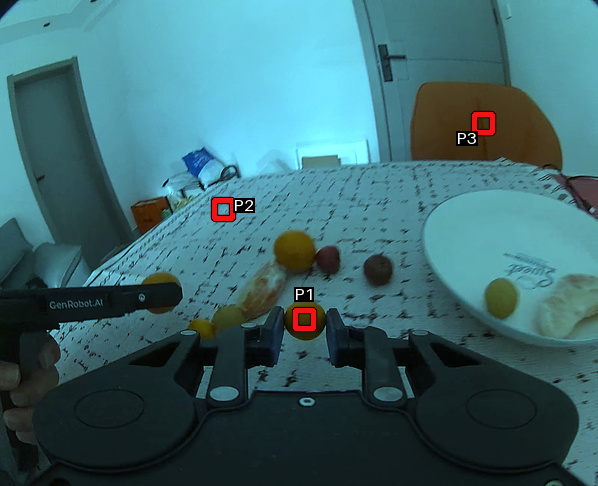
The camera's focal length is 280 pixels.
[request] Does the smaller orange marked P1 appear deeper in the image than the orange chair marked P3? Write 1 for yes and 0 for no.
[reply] 0
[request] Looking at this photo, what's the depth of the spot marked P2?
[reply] 45.3 cm
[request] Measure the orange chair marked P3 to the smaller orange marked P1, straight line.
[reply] 79.4 cm
